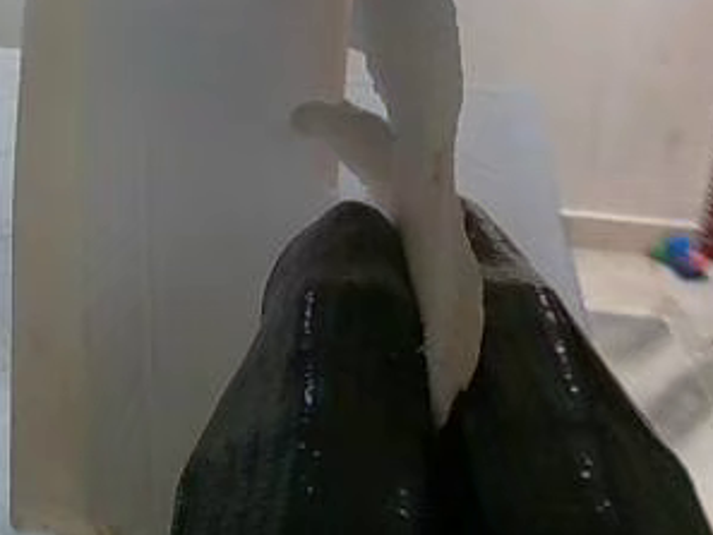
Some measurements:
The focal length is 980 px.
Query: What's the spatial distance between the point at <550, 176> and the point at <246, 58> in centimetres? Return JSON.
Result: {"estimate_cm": 49.9}
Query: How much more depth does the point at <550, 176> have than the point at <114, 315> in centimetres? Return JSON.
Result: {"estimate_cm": 47.6}
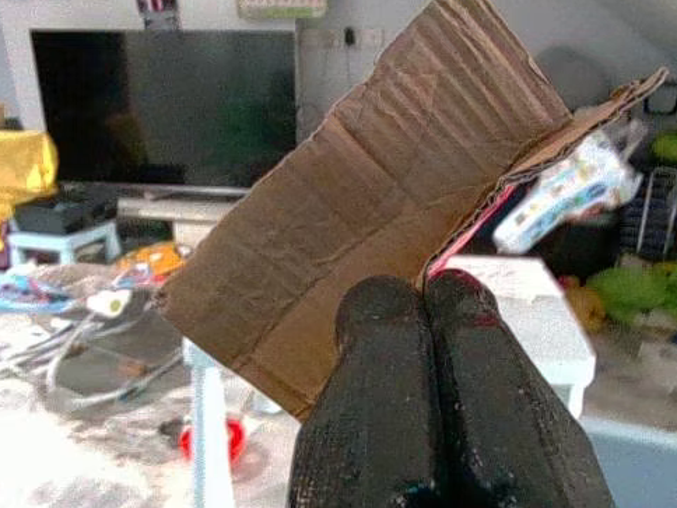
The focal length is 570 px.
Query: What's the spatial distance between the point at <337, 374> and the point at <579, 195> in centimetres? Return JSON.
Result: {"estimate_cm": 154.4}
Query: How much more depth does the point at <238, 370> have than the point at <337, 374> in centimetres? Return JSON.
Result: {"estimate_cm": 6.9}
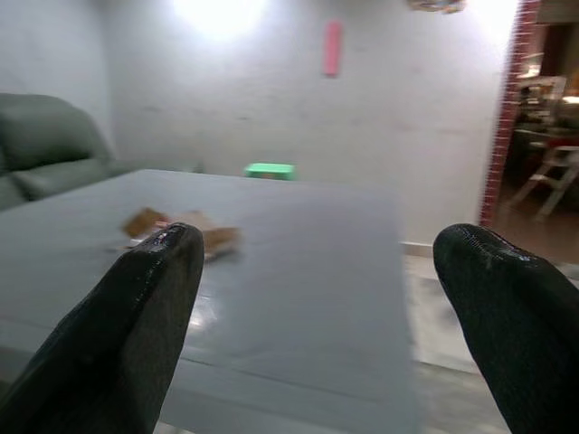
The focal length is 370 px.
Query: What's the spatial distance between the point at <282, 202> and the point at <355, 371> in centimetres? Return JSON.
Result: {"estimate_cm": 55.5}
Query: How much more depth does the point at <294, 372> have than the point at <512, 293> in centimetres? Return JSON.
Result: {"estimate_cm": 25.4}
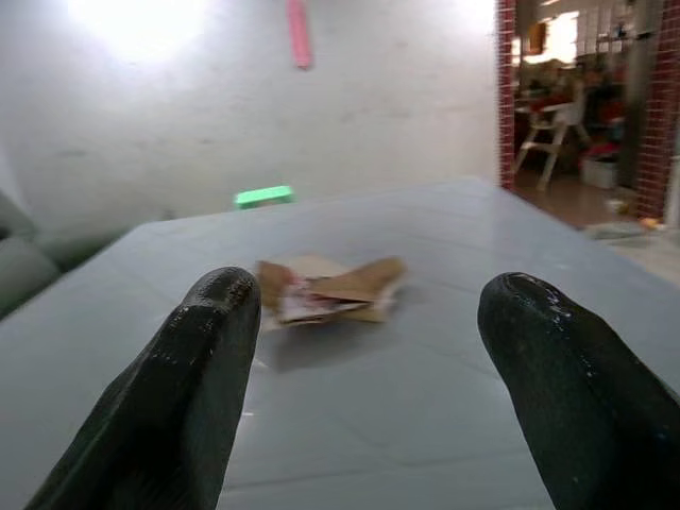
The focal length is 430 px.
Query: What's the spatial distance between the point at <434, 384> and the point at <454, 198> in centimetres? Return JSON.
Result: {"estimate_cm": 59.4}
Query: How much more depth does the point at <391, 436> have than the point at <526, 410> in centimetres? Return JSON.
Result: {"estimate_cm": 19.3}
